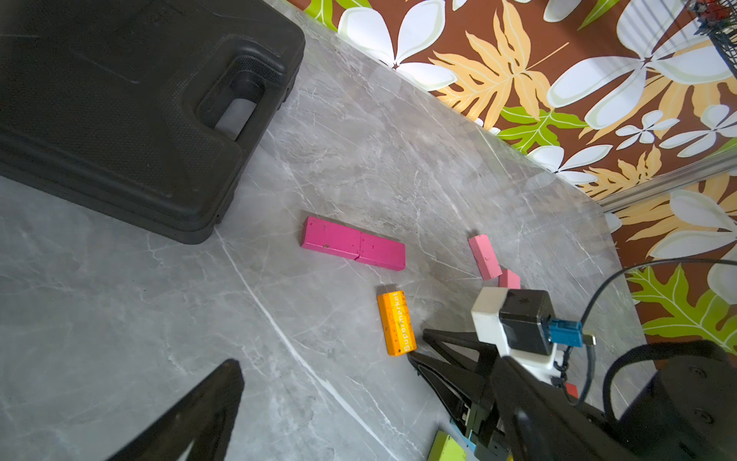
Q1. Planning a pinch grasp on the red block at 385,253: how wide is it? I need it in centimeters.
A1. about 3.1 cm

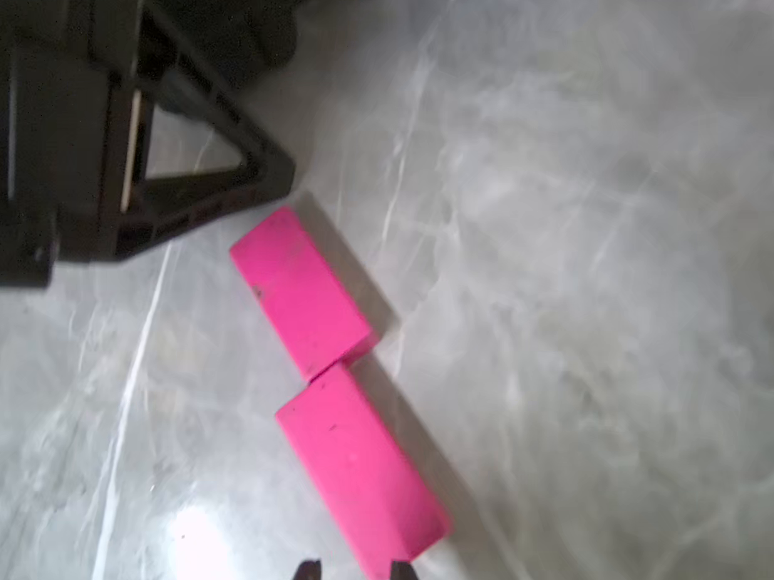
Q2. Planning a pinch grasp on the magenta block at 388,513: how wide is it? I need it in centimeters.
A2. about 2.8 cm

